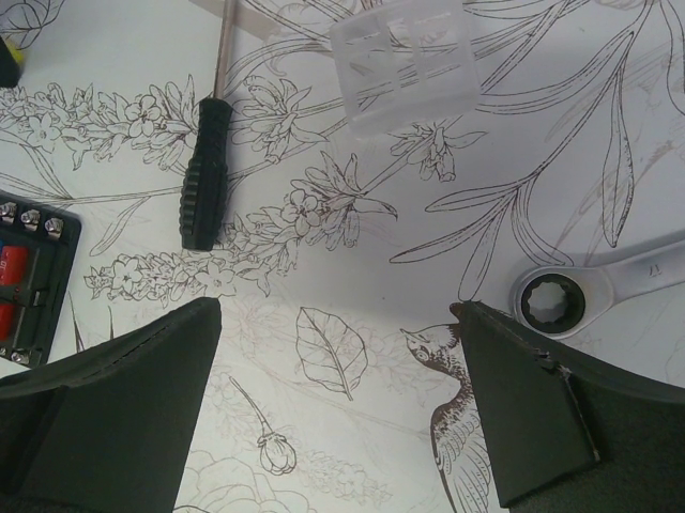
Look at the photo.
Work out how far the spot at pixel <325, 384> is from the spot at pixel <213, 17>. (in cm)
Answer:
The distance is about 19.5 cm.
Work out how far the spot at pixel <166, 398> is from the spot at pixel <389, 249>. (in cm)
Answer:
The distance is about 12.4 cm.
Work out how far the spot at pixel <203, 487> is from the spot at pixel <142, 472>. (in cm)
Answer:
The distance is about 14.7 cm.
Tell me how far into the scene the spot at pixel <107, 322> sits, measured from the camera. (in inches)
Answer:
8.8 in.
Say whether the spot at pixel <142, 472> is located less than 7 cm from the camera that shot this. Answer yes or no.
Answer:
no
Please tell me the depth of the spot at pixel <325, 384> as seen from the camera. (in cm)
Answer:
Estimated at 20.6 cm.
